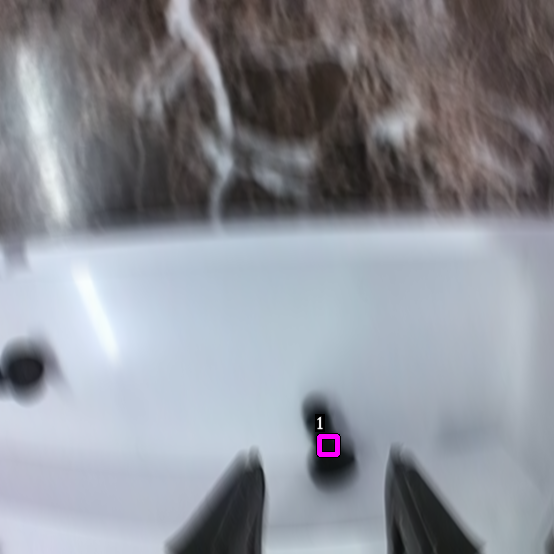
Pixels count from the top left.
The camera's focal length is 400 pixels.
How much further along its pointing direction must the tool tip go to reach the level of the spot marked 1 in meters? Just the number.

0.018

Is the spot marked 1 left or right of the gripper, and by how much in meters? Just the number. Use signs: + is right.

+0.001

